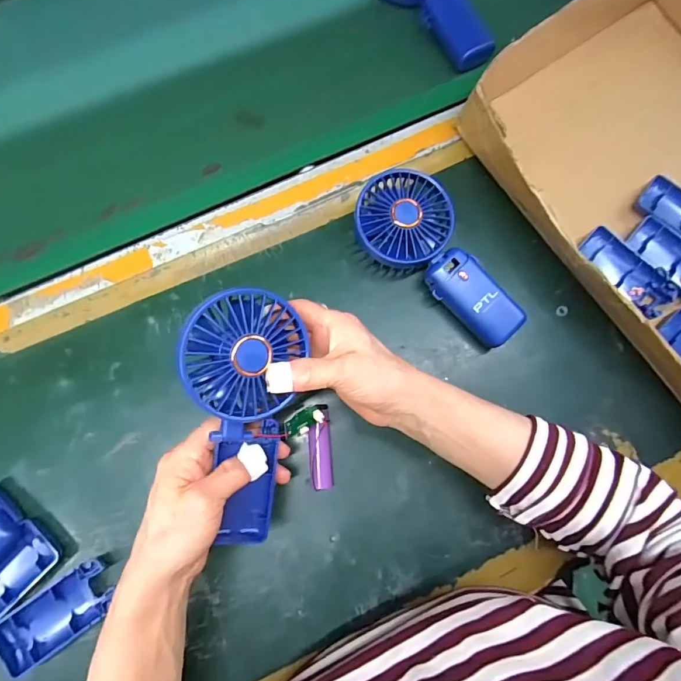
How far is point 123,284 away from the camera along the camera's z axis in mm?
399

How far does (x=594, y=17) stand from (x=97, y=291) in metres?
0.562

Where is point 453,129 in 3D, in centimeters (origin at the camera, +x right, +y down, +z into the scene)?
(11.6, -21.6, 43.7)

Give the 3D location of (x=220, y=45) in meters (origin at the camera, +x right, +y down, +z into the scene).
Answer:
(-0.140, -0.346, 0.500)

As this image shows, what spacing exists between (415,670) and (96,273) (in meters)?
0.399

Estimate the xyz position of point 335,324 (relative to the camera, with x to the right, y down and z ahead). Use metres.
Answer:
(-0.003, -0.011, 0.300)

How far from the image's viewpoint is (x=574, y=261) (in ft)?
1.240

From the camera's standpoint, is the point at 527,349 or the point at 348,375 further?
the point at 527,349

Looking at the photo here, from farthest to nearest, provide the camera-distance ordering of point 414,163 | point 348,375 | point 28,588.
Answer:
point 414,163 > point 28,588 > point 348,375

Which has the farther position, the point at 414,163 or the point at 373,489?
the point at 414,163

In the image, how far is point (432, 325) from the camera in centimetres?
40.4

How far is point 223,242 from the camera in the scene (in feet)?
1.342

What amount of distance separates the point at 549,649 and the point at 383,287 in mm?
287

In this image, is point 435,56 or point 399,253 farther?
point 435,56

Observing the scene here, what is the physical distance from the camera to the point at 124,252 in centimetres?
40.9

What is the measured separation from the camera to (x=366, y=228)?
1.238ft

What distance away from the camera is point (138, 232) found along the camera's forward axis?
1.406 feet

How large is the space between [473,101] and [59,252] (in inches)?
16.30

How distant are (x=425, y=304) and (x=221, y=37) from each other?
0.402m

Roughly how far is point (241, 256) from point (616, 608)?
1.313 feet

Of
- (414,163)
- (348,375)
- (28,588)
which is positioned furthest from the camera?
(414,163)

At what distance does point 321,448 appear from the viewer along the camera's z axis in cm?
36.4

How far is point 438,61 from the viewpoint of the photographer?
1.540 ft
